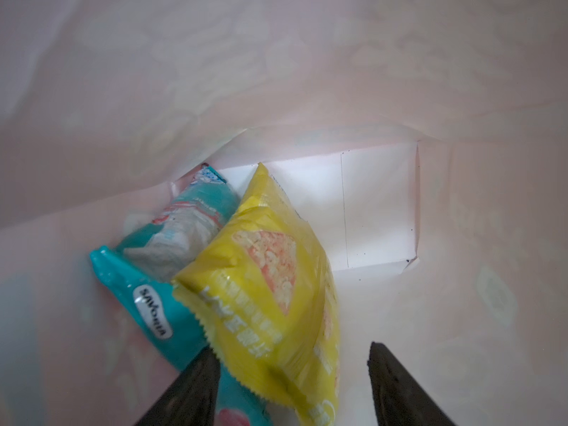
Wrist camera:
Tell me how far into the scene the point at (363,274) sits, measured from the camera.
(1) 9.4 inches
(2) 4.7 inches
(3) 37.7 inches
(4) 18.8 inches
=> (1)
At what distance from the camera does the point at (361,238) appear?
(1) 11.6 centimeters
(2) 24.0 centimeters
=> (2)
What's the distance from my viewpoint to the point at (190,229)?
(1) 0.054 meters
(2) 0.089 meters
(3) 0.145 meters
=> (3)
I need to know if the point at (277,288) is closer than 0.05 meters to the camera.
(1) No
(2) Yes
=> (1)
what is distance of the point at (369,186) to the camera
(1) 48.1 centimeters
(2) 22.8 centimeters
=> (2)
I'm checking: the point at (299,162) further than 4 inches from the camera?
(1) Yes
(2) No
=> (1)
